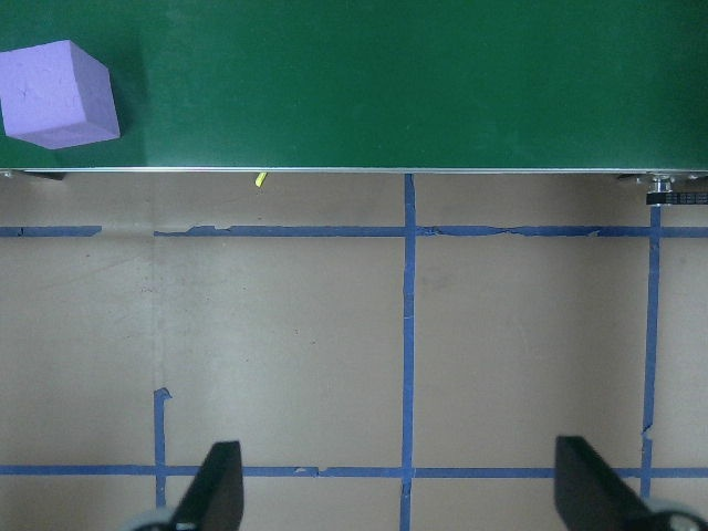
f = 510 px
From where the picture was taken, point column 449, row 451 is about 51.0 cm away.
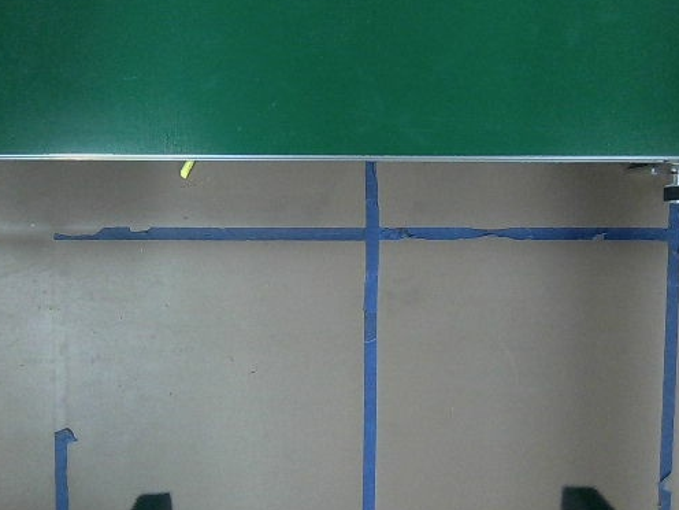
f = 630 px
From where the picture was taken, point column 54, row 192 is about 49.1 cm away.
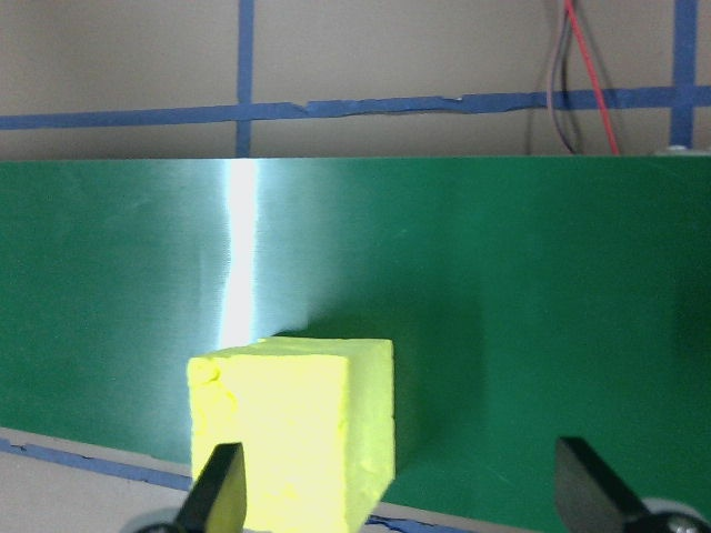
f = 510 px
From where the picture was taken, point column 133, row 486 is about 34.9 cm away.
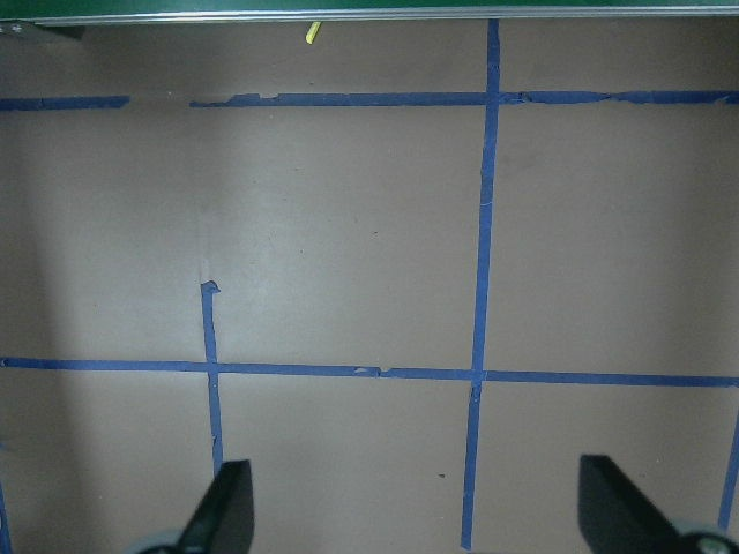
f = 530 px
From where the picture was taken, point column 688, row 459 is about 49.2 cm away.
